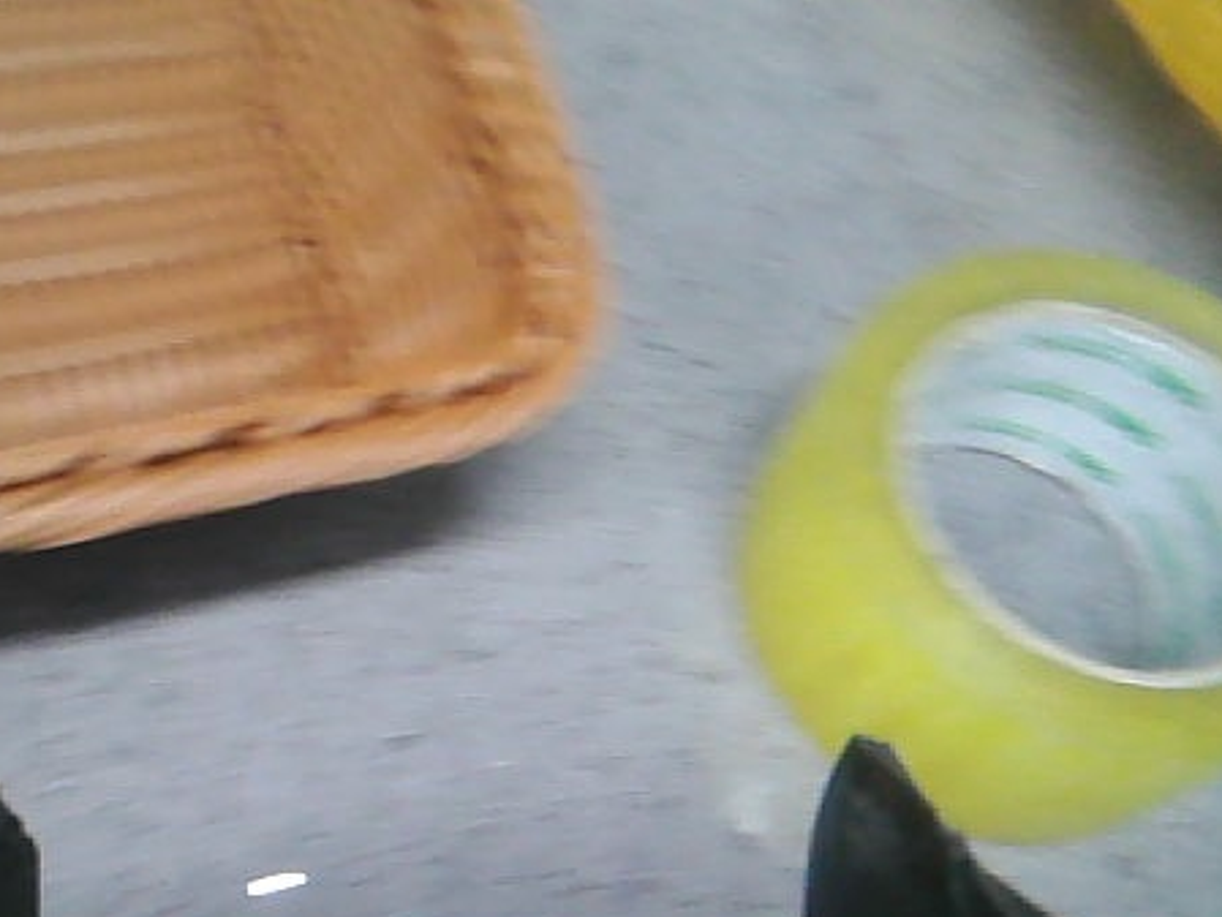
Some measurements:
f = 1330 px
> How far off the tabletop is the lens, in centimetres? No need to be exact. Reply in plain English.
It's 24 centimetres up.
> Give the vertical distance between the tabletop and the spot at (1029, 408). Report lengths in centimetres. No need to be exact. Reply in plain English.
It's 2 centimetres up.
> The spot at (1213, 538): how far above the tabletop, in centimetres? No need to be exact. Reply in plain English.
Its height is 3 centimetres.
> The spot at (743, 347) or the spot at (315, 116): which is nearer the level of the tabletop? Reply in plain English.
The spot at (743, 347) is lower.
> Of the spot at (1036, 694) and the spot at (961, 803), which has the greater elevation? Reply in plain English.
The spot at (1036, 694) is higher.
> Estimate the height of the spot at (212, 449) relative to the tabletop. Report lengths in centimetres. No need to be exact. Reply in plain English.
Its height is 6 centimetres.
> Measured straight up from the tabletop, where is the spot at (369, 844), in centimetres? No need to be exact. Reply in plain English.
It's 0 centimetres up.
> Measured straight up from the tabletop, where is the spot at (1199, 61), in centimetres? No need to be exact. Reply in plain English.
Its height is 3 centimetres.
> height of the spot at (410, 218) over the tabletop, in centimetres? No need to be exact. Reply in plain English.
Its height is 4 centimetres.
